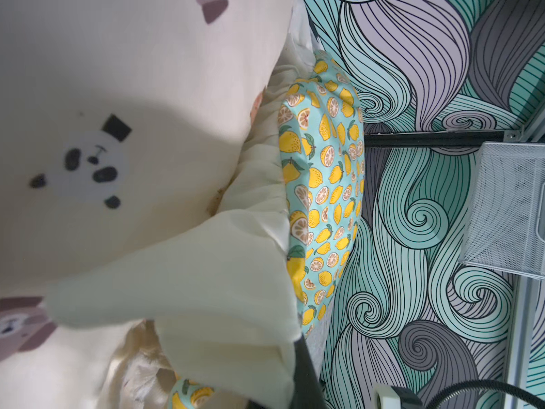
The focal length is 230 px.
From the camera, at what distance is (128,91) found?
3.30 inches

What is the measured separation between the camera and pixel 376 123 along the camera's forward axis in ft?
2.19

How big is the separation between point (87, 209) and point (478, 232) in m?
0.66

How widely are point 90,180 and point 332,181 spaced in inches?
7.88

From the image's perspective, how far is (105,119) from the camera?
0.08m

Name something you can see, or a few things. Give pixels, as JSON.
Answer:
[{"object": "cream ruffle", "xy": [207, 269]}]

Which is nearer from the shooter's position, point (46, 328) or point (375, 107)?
point (46, 328)

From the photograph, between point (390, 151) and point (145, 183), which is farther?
point (390, 151)

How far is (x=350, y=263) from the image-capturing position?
70.8 cm

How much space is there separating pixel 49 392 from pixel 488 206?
68.8cm

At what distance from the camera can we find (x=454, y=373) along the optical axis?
0.52 metres

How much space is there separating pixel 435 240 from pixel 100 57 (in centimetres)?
73.2

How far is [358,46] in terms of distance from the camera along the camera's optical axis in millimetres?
443

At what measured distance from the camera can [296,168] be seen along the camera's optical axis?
7.29 inches

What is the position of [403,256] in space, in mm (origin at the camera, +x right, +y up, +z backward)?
(374, -138, -631)

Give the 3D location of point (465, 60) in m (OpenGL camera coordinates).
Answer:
(0.354, 0.247, -0.404)

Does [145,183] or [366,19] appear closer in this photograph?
[145,183]

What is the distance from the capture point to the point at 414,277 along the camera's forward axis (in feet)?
1.99
